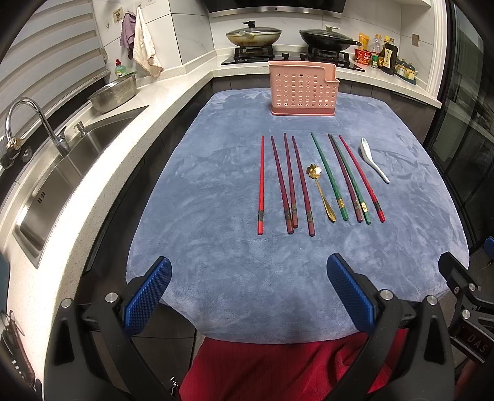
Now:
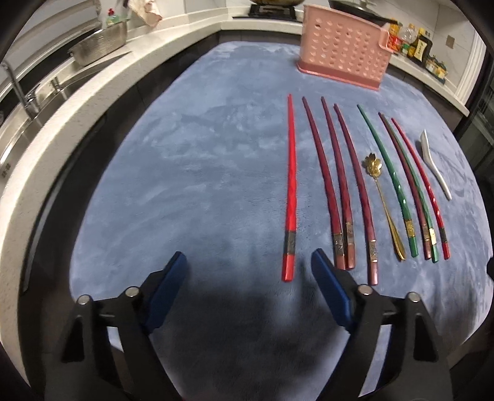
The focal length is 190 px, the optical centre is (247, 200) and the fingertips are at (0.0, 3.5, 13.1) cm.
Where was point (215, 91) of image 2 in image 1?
[215, 139]
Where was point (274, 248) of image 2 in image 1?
[252, 219]
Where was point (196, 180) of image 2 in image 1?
[210, 193]
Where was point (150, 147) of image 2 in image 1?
[181, 177]
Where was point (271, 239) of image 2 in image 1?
[251, 215]
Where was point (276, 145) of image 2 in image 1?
[253, 170]
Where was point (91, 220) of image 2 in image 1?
[147, 220]
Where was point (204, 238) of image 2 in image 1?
[217, 218]
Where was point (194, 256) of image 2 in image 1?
[212, 227]
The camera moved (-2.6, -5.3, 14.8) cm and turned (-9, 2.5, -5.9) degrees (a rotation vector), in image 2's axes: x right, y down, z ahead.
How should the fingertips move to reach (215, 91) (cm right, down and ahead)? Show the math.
In image 1: (215, 139)
Lens distortion: too large to triangulate
Estimated depth ≈ 25.3 cm
Right of the camera ≈ -4.9 cm
Down from the camera ≈ -16.6 cm
From the fingertips = (right, down, depth) − fingertips = (-4.9, -16.6, 25.3) − (0.0, 3.5, 13.1) = (-4.9, -20.1, 12.2) cm
Between the fingers? no
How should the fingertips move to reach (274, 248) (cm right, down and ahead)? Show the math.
In image 1: (252, 219)
Lens distortion: small
Corrected for the turn = (252, 219) rotated by (9, -2.5, 5.9) degrees = (243, 189)
Shift in y = 189 − 248 = -59 px
Pixels from centre = 189 − 200 = -11 px
Depth = (focal length × move down − pixels from centre × move ahead) ÷ shift = (190 × (-5.3) − (-11) × 14.8) ÷ (-59) = (-1007 − (-162.8)) ÷ (-59) = -844.2 ÷ (-59) = 14.3 cm
Right of the camera = (x − centre x) × depth ÷ focal length = (274 − 247) × 14.3 ÷ 190 = 2.0 cm
Down from the camera = (y − centre y) × depth ÷ focal length = (248 − 200) × 14.3 ÷ 190 = 3.6 cm
From the fingertips = (right, down, depth) − fingertips = (2.0, 3.6, 14.3) − (0.0, 3.5, 13.1) = (2.0, 0.1, 1.2) cm
Between the fingers? maybe
